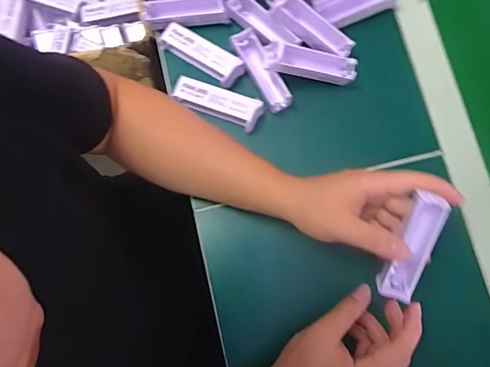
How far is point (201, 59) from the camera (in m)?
0.505
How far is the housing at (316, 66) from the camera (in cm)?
48.6
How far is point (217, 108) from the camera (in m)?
0.494
